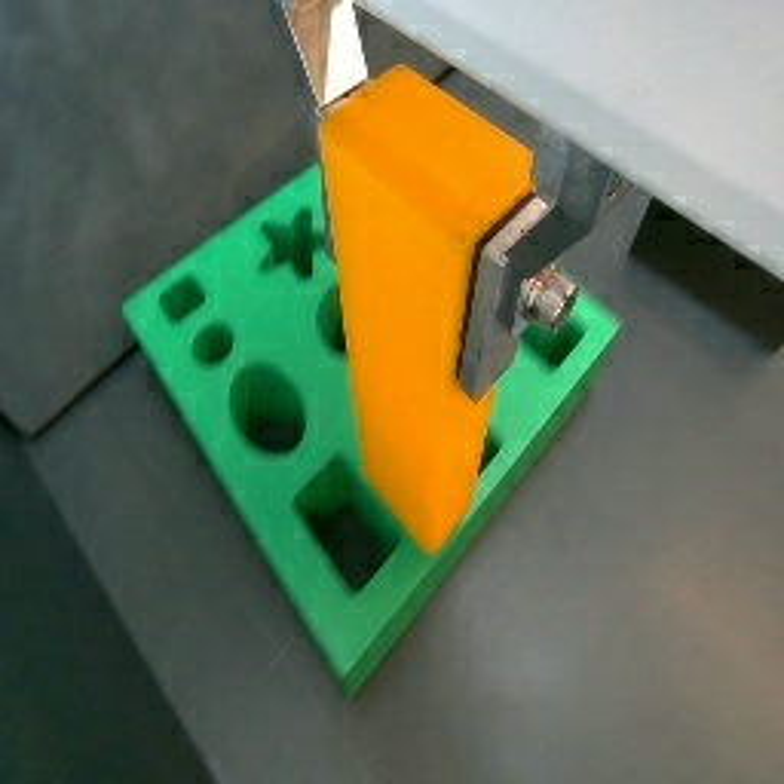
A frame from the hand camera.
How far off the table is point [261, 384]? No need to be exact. It's 3 cm up.
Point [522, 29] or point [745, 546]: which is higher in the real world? Point [522, 29] is higher.
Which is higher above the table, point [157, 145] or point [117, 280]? It's point [157, 145].
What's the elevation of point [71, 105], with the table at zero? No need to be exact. Its height is 10 cm.
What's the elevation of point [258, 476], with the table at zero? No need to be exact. Its height is 5 cm.
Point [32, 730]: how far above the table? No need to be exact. Its height is 8 cm.
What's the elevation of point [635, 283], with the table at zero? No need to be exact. It's 0 cm up.
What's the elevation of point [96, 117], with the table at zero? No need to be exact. It's 9 cm up.
